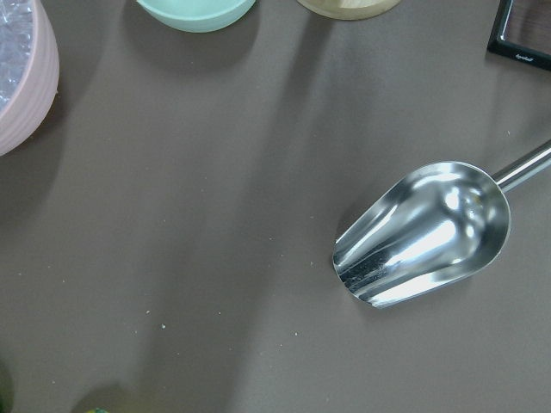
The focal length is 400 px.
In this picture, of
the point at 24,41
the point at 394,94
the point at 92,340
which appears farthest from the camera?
the point at 394,94

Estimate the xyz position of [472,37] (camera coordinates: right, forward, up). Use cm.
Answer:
(19.1, 38.8, 16.4)

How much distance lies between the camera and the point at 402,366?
0.348 m

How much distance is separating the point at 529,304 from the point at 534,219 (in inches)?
3.00

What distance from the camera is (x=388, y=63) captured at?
0.385m

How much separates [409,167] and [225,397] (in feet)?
0.871

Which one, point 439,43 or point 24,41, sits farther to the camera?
point 439,43

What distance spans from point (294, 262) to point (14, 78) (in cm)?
27.2

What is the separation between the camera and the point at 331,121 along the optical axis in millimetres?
378

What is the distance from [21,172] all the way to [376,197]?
0.334 metres

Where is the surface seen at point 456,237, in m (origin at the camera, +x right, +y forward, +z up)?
(0.153, 0.338, -0.028)

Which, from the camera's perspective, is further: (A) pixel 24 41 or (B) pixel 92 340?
(B) pixel 92 340

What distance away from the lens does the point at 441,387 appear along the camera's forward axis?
1.134 ft

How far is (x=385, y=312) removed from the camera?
1.163 feet

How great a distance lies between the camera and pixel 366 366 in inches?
13.73

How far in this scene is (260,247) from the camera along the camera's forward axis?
0.364 meters

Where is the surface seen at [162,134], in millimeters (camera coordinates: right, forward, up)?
(-108, 378, 67)

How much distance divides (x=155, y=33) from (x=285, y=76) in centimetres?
13.5

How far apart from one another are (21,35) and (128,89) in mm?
95

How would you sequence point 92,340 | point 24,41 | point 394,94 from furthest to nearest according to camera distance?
point 394,94 → point 92,340 → point 24,41

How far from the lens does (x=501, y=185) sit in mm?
326

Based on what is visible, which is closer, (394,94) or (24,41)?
(24,41)

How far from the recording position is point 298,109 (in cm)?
38.0
